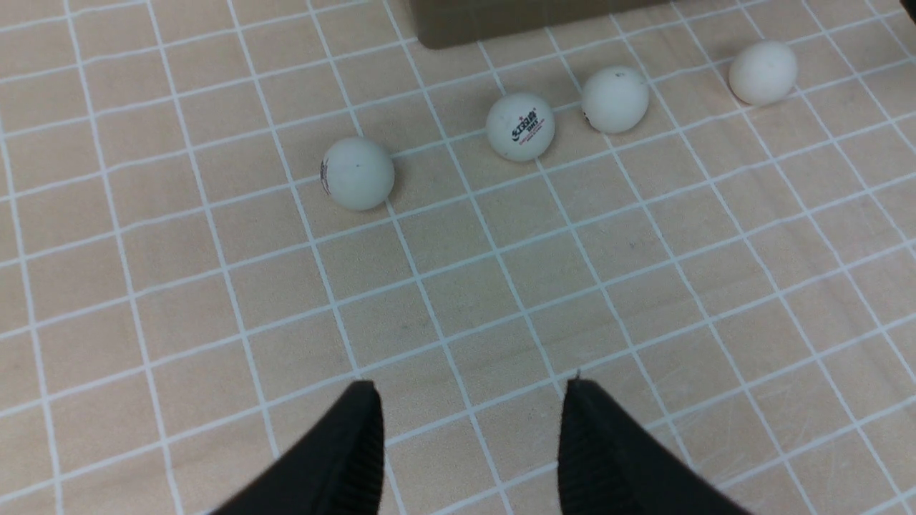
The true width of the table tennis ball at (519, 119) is 39 millimeters.
